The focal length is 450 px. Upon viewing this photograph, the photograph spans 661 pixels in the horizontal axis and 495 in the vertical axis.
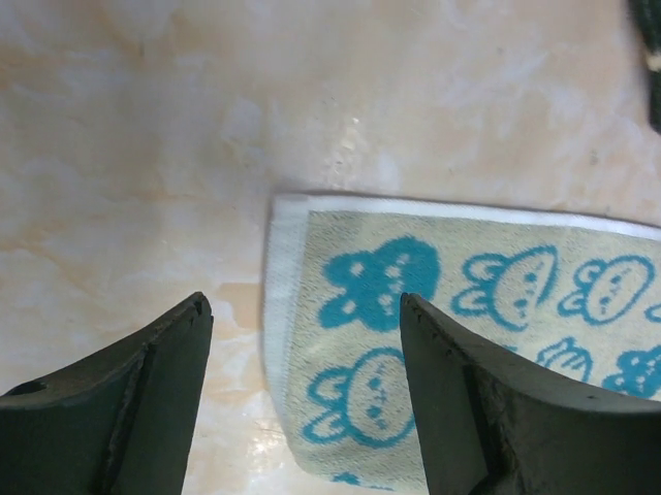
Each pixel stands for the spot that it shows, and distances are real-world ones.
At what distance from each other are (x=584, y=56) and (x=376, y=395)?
18.4 cm

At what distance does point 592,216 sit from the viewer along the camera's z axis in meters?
0.243

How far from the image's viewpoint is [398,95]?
17.7 cm

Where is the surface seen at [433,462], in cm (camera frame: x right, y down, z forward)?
(2.5, 5.4, 11.2)

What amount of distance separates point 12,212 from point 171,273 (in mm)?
60

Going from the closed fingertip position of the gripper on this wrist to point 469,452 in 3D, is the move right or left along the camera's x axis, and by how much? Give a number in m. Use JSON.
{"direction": "right", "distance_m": 0.036}

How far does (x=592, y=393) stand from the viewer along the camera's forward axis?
7.5 cm

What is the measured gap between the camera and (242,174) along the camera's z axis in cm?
17.0

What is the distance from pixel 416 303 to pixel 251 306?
8.7 cm

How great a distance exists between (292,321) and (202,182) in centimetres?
7.7

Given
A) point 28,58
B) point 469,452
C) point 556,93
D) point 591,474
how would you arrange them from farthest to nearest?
point 556,93 > point 28,58 > point 469,452 > point 591,474

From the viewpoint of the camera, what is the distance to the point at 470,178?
0.679 ft

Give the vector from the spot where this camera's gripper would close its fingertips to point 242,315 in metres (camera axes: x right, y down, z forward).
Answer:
(-0.031, 0.011, 0.049)

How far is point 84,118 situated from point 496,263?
0.646 ft

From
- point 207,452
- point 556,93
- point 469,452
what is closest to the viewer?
point 469,452

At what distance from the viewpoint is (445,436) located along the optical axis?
0.102 meters

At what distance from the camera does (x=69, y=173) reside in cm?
14.9

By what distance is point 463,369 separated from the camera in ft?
0.300

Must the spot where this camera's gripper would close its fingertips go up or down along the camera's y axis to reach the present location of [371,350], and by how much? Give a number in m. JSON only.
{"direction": "down", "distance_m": 0.033}

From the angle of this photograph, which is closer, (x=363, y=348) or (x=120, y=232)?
(x=120, y=232)

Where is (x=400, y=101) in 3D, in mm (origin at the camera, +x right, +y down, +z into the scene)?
(27, -58, 179)

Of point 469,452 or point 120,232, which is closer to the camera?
point 469,452

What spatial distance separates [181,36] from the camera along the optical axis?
143 mm

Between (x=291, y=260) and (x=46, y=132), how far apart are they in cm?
10.3

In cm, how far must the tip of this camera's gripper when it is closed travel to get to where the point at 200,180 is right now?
6.2

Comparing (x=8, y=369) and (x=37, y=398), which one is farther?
(x=8, y=369)

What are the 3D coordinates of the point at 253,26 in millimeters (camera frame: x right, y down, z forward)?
(-26, -75, 149)
